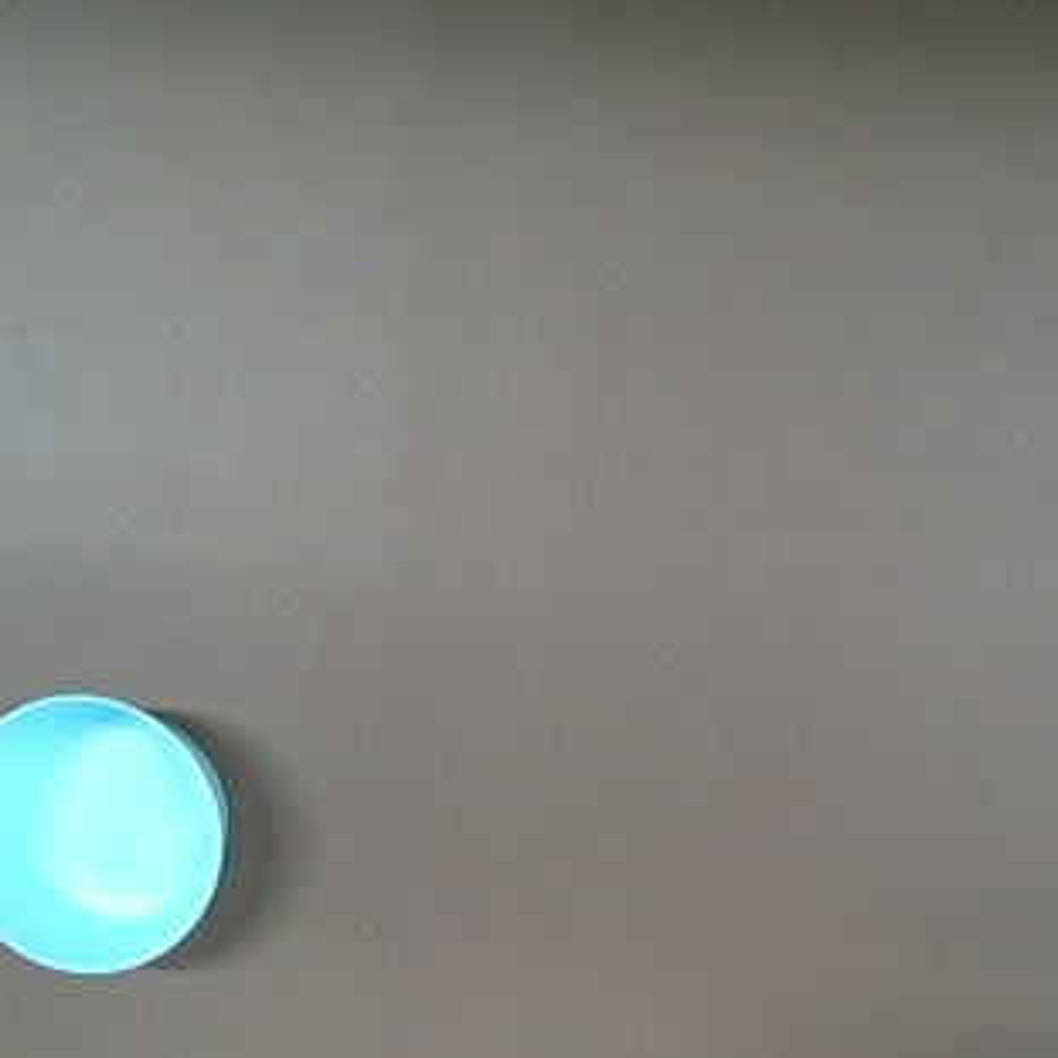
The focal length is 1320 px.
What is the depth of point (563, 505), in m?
0.56
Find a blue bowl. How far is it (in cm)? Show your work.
Pixel: (86, 831)
Opposite edges: (85, 695), (85, 974)
Size in the image = 974 − 695 = 279 px
Real size ≈ 12.0 cm
Distance = focal length × real size ÷ size in the image = 1320 × 12.0 ÷ 279 = 56.8 cm
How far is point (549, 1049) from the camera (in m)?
0.59
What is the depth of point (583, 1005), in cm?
58.7
